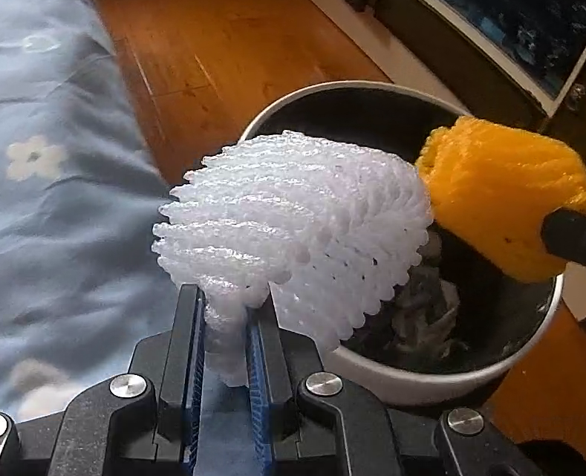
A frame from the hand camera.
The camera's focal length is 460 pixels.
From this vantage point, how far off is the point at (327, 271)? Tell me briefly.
Around 132 mm.
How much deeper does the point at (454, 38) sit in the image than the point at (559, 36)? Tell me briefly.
Around 207 mm deeper.
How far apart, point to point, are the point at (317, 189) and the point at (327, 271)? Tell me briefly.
It comes to 23 mm.
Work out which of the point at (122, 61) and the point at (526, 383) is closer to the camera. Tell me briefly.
The point at (526, 383) is closer.
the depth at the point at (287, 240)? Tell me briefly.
Close to 119 mm.
